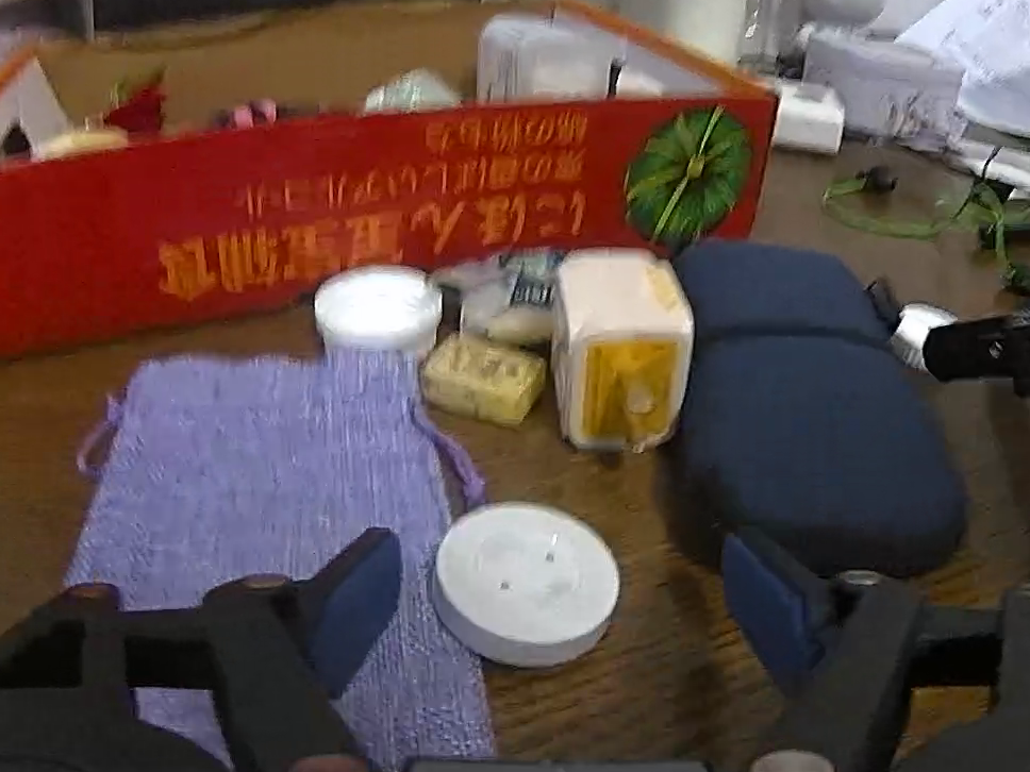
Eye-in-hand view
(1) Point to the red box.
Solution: (337,263)
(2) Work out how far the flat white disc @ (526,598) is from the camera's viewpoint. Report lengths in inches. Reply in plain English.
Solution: Close to 6.4 in.
